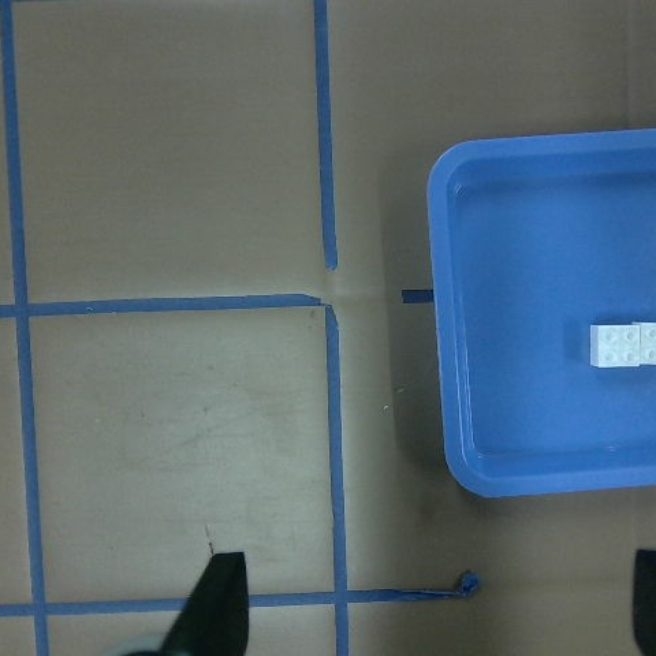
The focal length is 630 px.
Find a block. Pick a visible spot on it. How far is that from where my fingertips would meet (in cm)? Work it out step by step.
Where the fingertips would meet: pixel (443, 557), depth ≈ 16.0 cm
Block: pixel (614, 345), depth ≈ 48.7 cm
Ahead = object depth - fingertip depth = 48.7 - 16.0 = 32.7 cm
Right of the fingertips ≈ 15.6 cm
Down from the fingertips ≈ -4.6 cm
Distance = √(ahead² + right² + down²) = √(32.7² + 15.6² + (-4.6)²) = 36.5 cm
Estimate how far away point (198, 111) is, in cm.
49.2
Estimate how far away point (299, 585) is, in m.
0.512
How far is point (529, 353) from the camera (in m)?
0.506
